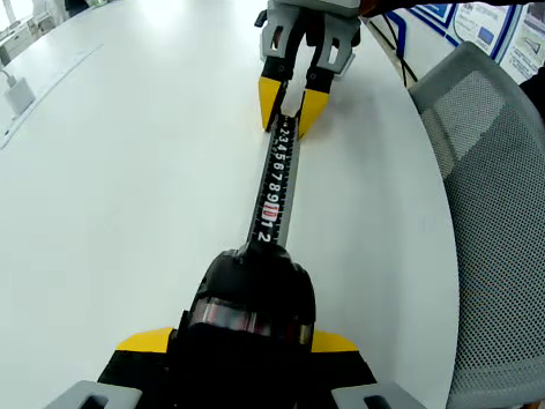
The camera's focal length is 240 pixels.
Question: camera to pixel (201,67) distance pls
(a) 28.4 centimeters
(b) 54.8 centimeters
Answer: a

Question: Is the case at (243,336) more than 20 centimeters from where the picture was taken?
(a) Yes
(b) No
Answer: b

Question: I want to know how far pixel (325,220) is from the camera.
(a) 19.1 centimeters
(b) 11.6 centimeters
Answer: a

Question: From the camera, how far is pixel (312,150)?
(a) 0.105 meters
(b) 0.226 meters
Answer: b

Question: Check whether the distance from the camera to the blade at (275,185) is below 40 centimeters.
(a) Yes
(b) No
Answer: a

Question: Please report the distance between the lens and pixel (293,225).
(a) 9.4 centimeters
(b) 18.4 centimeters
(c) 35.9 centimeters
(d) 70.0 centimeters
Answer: b

